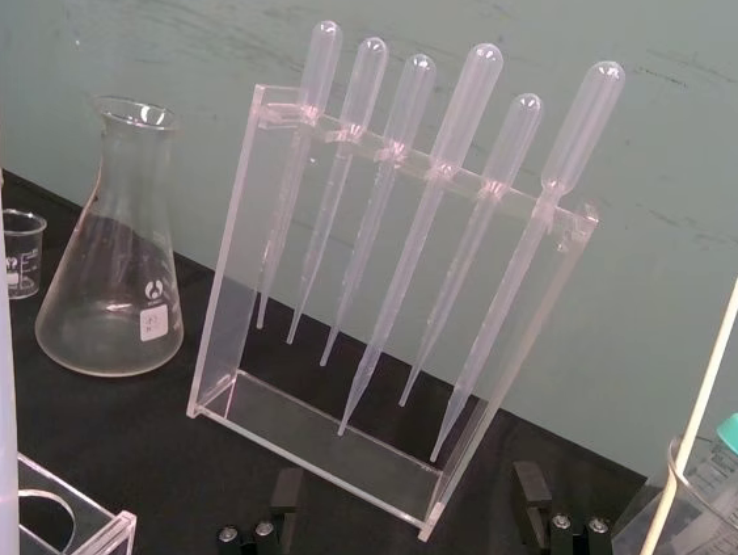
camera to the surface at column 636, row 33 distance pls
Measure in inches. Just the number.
20.4

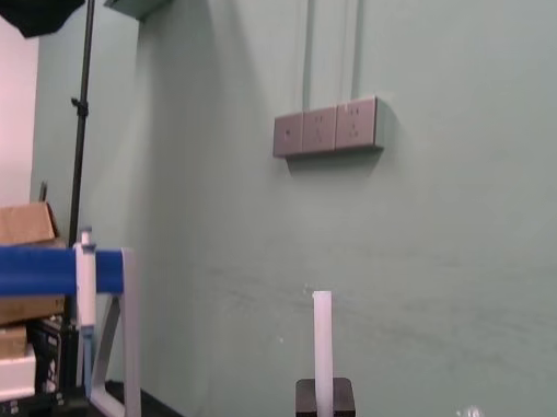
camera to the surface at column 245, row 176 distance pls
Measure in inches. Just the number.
42.6

